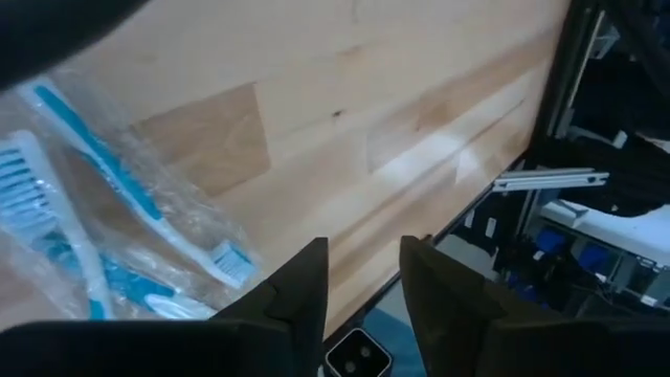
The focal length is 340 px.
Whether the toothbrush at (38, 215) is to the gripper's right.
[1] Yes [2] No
2
